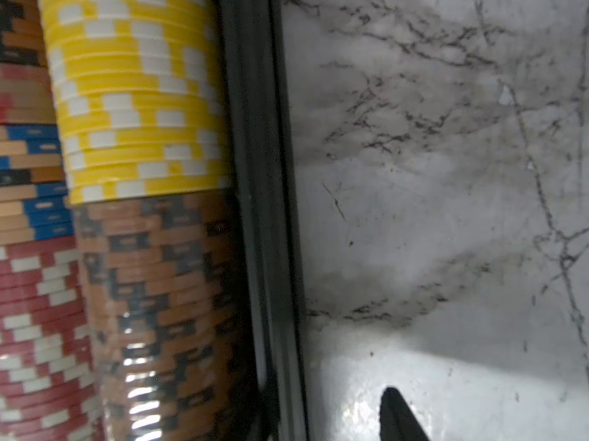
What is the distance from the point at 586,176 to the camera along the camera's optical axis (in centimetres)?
8.6

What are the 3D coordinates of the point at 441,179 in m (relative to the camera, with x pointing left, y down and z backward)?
(-0.043, -0.011, -0.098)

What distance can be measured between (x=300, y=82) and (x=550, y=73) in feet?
0.23

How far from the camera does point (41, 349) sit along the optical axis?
9.2cm

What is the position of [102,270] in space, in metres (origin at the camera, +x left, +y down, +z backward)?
(0.039, 0.010, -0.076)

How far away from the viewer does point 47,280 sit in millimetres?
91

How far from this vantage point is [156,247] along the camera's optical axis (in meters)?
0.07

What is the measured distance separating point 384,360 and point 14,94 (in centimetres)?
11.7

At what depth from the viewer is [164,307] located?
77 millimetres

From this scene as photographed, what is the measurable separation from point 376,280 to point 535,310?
46mm

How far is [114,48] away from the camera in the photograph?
0.07 meters

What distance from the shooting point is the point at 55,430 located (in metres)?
0.09

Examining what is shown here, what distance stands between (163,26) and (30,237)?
0.184 feet

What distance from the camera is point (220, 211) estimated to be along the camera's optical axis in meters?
0.08

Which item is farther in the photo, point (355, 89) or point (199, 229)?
point (355, 89)

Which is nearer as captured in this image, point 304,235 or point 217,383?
point 217,383

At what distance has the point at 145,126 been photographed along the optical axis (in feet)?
0.24

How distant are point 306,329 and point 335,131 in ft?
0.20

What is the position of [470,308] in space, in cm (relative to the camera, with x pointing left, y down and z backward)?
(-5.3, 2.5, -10.0)

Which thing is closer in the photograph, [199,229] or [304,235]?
[199,229]

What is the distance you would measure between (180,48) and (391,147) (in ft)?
0.20
